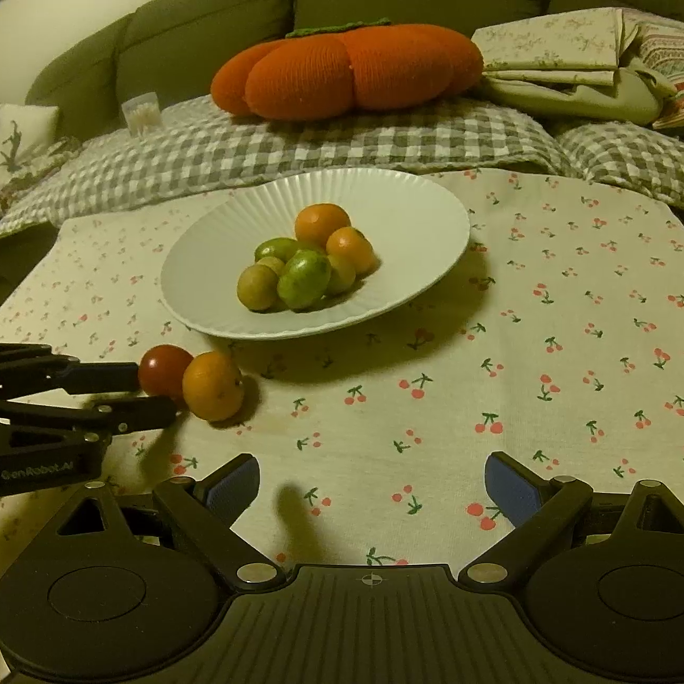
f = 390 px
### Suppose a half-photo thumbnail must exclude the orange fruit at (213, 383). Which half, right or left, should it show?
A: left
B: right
B

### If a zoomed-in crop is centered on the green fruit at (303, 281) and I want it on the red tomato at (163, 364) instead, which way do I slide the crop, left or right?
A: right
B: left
B

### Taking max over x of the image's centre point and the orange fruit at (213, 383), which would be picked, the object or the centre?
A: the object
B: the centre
B

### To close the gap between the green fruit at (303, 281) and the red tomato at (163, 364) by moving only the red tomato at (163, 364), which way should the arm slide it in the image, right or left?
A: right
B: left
A

